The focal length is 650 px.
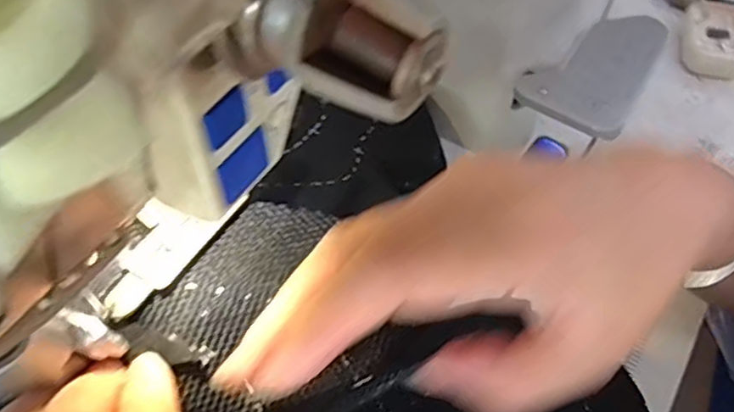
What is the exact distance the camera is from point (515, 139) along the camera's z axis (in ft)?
1.486

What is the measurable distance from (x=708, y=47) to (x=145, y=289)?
47.0cm

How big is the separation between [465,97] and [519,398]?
10.79 inches

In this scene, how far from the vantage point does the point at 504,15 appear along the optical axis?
36.6 centimetres

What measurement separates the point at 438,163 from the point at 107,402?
0.271 metres

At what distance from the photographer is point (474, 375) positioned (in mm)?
187

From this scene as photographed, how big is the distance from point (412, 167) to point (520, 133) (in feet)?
0.313

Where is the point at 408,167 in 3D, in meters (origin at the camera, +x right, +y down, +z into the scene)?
(0.027, -0.024, 0.402)

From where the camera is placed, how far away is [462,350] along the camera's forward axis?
0.190 metres

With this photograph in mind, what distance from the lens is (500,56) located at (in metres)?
0.387

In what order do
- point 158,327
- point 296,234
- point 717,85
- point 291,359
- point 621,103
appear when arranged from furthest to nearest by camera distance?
1. point 717,85
2. point 621,103
3. point 296,234
4. point 158,327
5. point 291,359

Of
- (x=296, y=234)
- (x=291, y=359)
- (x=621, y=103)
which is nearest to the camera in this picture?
(x=291, y=359)

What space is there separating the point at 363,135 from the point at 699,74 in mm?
294

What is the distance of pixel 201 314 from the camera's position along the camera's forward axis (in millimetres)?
212

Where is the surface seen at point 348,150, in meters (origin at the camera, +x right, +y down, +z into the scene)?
(-0.009, -0.034, 0.399)

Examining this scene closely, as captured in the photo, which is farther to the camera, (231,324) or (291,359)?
(231,324)

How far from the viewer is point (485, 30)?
0.376 metres

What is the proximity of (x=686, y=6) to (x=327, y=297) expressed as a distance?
50.3cm

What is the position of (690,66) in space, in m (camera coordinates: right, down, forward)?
(0.265, -0.115, 0.497)

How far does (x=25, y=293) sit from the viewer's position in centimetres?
13.2

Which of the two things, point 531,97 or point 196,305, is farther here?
point 531,97

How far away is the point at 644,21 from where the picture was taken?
40.6 centimetres

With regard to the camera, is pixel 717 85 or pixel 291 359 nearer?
pixel 291 359
